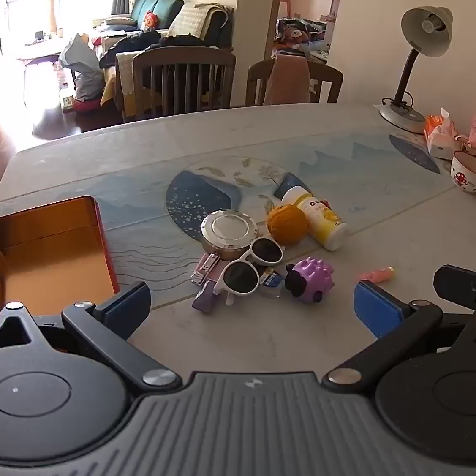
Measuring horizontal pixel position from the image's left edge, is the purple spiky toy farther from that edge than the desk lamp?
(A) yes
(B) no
(B) no
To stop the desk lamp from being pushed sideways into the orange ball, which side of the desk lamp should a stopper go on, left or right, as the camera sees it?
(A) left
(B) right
(A) left
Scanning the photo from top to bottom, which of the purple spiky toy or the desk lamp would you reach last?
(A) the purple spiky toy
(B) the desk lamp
(A) the purple spiky toy
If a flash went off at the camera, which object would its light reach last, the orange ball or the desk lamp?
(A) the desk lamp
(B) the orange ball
(A) the desk lamp
